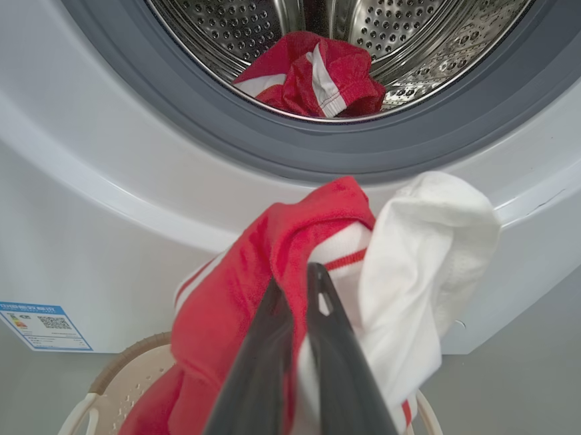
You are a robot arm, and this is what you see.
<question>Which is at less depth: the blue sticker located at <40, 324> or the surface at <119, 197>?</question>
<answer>surface at <119, 197></answer>
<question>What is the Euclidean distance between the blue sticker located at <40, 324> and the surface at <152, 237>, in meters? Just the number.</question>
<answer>0.197</answer>
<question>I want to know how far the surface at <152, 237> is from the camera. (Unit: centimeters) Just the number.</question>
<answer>24.3</answer>
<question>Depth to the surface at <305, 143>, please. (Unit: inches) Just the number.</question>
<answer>9.1</answer>
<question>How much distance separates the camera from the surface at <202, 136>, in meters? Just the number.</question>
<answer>0.204</answer>
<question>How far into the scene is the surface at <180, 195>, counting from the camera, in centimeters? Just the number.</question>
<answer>23.8</answer>
